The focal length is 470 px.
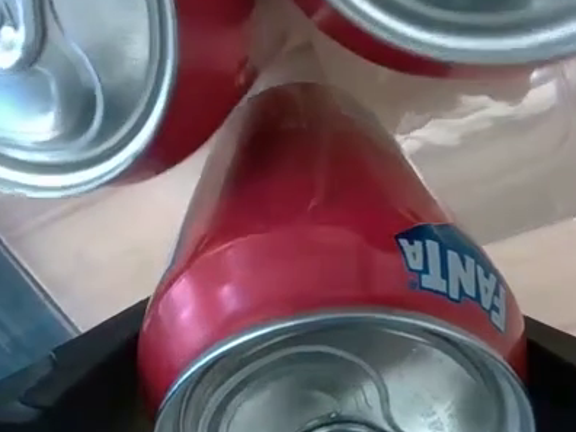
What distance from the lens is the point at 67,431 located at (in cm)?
6.0

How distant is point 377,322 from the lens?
0.061 metres

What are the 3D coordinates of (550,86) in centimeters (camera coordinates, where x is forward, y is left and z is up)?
(17.2, -9.4, 4.6)

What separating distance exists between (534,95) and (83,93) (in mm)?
163

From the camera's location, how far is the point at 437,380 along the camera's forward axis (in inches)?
2.68

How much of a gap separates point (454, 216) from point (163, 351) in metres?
0.161

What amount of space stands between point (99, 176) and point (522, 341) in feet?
0.232

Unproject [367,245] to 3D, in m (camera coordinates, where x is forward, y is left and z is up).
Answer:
(0.065, -0.011, -0.004)

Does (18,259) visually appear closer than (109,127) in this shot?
No

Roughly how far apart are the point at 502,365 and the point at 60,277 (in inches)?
9.77

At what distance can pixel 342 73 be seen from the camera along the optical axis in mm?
181

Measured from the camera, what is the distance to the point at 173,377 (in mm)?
66

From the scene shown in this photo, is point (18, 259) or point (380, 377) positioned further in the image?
point (18, 259)

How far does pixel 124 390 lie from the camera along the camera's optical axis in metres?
0.076

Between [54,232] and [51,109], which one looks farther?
[54,232]

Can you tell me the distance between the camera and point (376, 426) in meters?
0.071

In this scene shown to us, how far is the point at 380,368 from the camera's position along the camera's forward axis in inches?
2.67

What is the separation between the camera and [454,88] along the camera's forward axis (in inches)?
6.99

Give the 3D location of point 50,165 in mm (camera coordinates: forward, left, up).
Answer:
(72, 37, 8)

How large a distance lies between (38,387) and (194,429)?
0.023 meters
